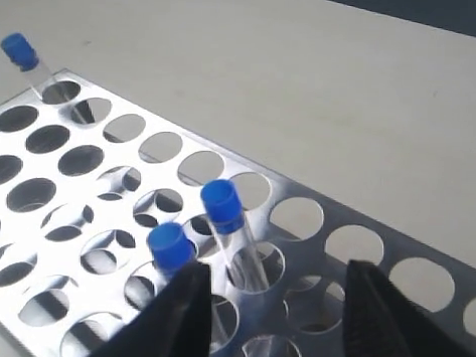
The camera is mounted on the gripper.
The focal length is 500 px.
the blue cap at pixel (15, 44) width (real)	1.1cm
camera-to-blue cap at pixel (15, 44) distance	23.7cm
